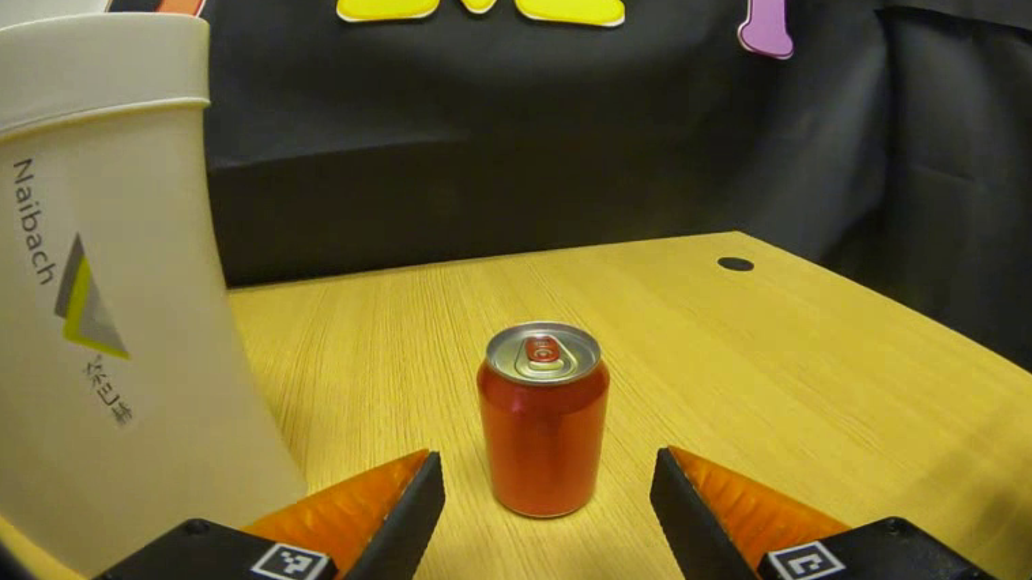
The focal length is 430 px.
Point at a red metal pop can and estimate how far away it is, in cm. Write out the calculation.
Location: (542, 372)
Edge pixels: (482, 419), (603, 419)
Span in the image = 603 − 482 = 121 px
Real span ≈ 5.4 cm
Distance from the camera = focal length × real span / span in the image = 430 × 5.4 / 121 = 19.2 cm
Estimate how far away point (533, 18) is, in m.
0.415
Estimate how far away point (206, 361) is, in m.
0.144
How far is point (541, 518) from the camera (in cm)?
20.8
